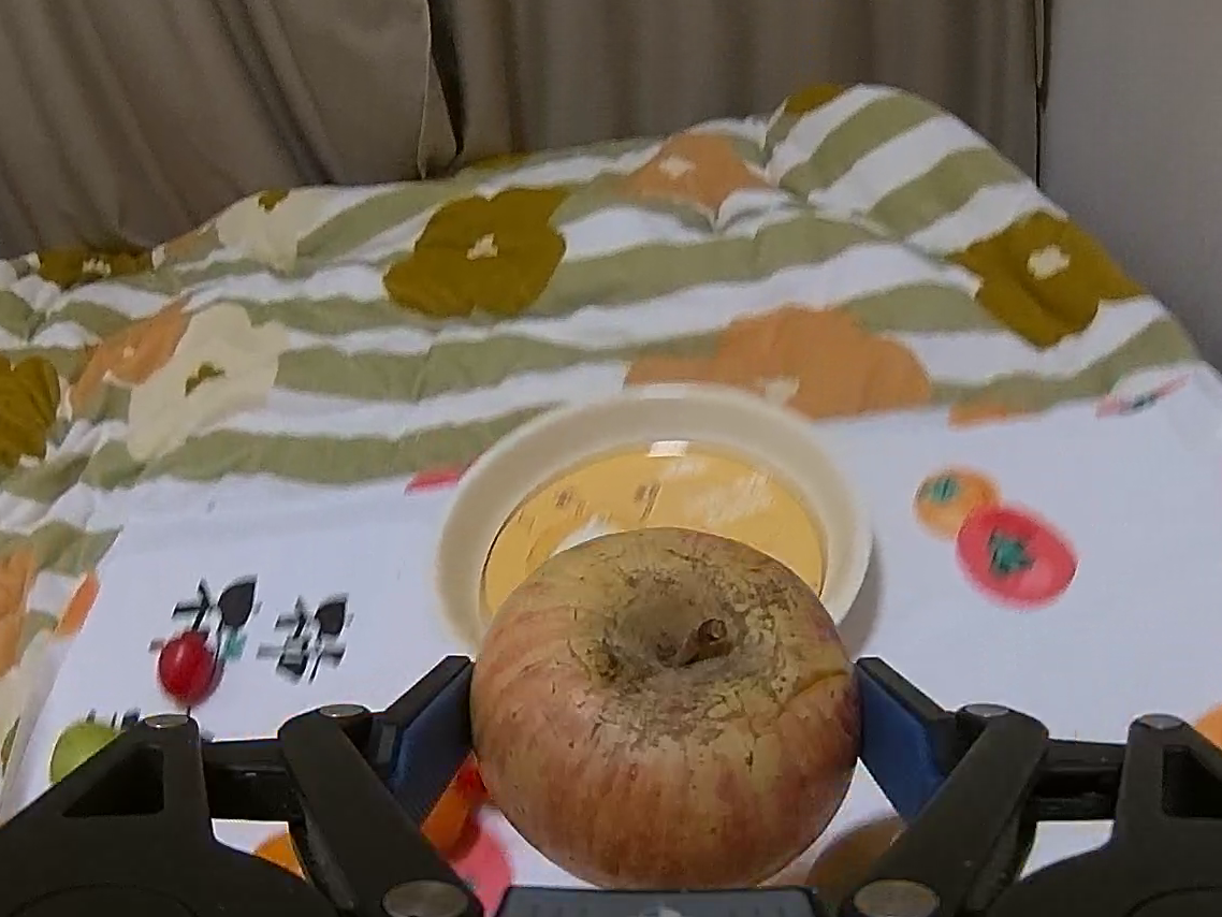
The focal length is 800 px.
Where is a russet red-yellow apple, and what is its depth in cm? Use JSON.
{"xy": [665, 712], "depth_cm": 10.8}
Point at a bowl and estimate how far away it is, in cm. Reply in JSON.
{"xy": [655, 490], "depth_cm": 41.0}
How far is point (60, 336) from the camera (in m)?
1.015
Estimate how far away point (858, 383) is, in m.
0.727
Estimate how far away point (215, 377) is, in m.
0.907
